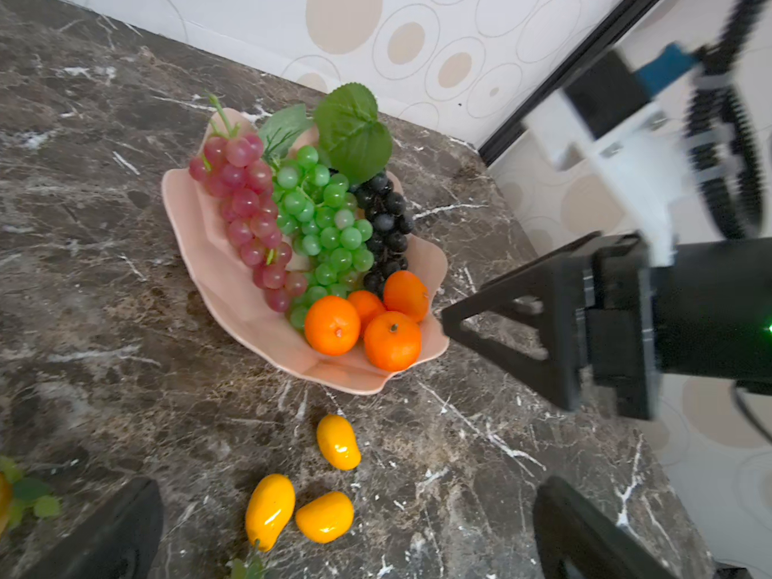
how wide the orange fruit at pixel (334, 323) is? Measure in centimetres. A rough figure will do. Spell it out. four centimetres
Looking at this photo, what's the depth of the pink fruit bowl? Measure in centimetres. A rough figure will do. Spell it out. twenty-eight centimetres
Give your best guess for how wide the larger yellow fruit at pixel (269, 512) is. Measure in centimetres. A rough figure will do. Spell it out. three centimetres
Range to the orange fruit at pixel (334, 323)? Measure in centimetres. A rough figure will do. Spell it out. twenty-nine centimetres
